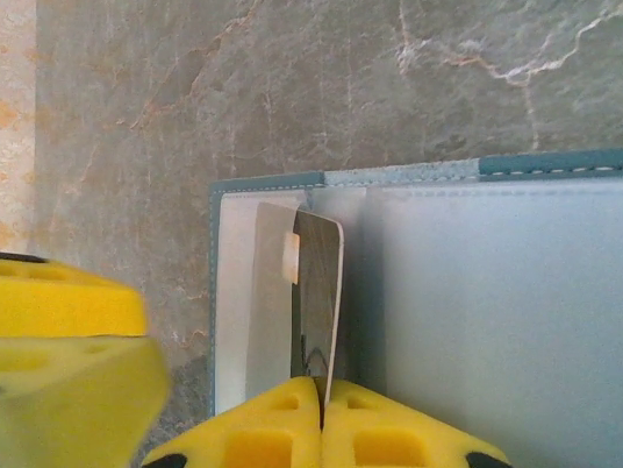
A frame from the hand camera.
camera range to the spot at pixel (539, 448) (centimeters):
7
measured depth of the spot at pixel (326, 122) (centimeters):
11
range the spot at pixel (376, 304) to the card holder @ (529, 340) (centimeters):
3
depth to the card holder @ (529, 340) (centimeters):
7
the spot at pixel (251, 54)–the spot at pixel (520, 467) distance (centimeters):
12
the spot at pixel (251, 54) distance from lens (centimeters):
14
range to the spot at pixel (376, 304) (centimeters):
9
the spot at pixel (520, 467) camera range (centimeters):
7
